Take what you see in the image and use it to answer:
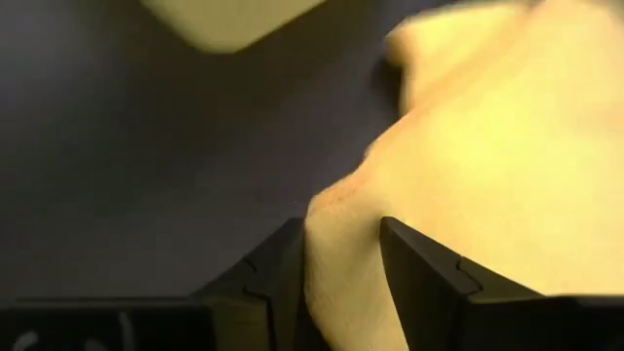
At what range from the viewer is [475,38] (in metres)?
0.177

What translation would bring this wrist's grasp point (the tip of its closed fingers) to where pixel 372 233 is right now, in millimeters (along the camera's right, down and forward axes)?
(13, 2, 13)

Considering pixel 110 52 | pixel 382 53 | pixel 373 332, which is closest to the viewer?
pixel 373 332

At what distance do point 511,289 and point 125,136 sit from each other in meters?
0.133

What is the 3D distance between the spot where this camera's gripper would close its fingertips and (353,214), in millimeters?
15

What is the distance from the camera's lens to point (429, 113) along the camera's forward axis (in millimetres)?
155

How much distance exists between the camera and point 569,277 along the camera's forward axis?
137 millimetres

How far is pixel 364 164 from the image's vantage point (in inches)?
5.37

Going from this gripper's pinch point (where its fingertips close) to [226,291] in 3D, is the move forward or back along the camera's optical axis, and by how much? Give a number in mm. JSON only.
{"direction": "back", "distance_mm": 50}

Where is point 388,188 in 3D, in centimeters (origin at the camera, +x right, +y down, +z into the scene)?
(3.1, 0.4, 13.2)

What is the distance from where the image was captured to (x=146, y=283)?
102 millimetres

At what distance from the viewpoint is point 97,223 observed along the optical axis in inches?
4.18

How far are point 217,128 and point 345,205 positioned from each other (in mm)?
62

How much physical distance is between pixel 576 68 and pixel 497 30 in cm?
5.2

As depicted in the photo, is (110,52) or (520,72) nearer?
(110,52)

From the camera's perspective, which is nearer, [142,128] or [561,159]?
[142,128]

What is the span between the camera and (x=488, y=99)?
0.543 feet

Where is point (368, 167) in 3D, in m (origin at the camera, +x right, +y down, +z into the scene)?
(0.023, -0.005, 0.135)

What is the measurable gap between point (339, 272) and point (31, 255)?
0.328 feet

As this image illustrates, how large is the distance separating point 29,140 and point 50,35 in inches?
2.09

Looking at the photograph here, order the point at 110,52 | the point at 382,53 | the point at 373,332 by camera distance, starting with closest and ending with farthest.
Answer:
the point at 373,332 < the point at 110,52 < the point at 382,53

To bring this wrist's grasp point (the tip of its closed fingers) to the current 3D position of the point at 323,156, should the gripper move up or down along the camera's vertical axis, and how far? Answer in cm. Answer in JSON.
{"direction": "up", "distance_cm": 2.9}

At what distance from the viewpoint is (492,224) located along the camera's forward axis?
139mm

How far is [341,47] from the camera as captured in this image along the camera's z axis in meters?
0.169

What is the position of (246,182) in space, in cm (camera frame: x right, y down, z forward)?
(-2.7, 0.2, 12.4)

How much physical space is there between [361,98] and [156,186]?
0.100 meters

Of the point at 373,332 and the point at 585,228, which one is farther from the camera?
the point at 585,228
